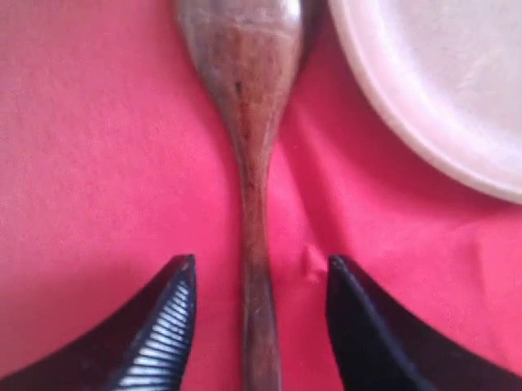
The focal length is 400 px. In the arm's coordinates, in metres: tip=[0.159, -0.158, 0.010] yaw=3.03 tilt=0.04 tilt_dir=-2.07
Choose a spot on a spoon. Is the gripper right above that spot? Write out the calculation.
Spoon: at (249, 121)
Where the gripper would land: (264, 263)
Offset right in the picture ≈ -0.005 m
Offset up in the picture ≈ 0.047 m
Picture right, in the arm's axes = (cos(yaw), sin(yaw)) = (cos(3.03), sin(3.03)) = (-0.994, 0.111)
Picture up, in the arm's axes = (-sin(yaw), cos(yaw)) = (-0.111, -0.994)
Move = offset right · picture right + offset up · picture up = -0.005 · (-0.994, 0.111) + 0.047 · (-0.111, -0.994) = (0.000, -0.047) m
New position = tip + move = (0.159, -0.158) + (0.000, -0.047) = (0.159, -0.205) m
Distance to move = √(0.000² + (-0.047)²) = 0.047 m
Lined up (within 0.02 m)? 0.047 ≥ 0.02, so no
